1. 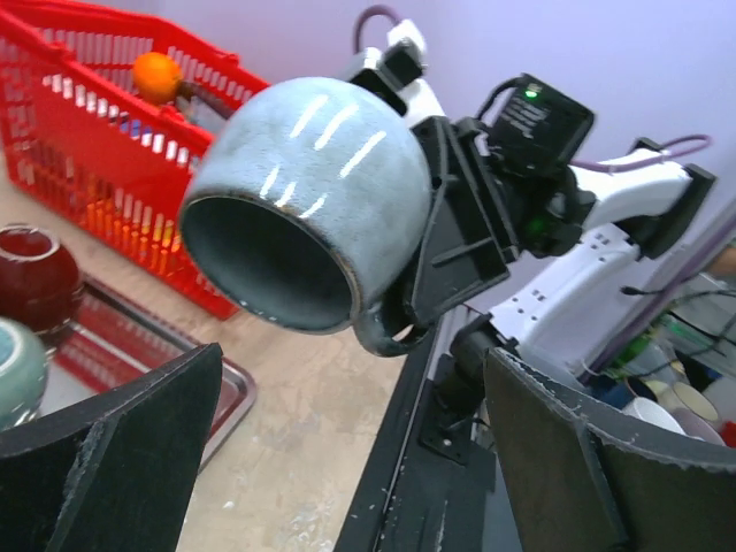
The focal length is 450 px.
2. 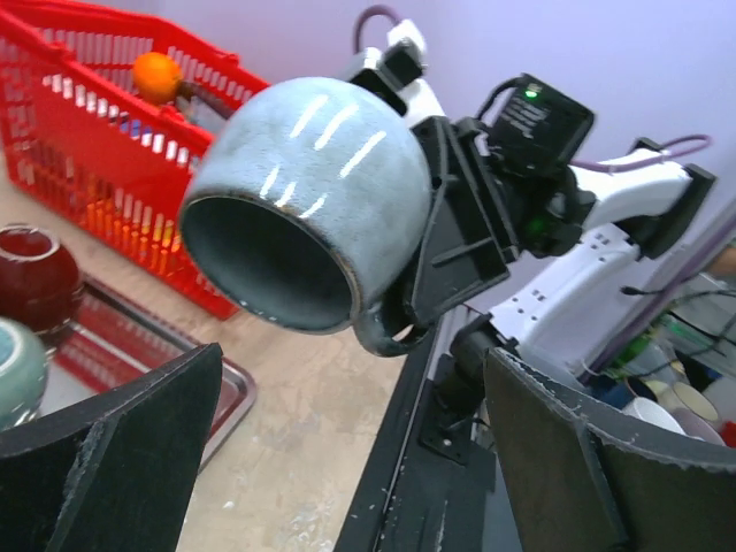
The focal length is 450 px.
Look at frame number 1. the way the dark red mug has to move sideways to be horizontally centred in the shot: right.
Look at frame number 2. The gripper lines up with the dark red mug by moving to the left.
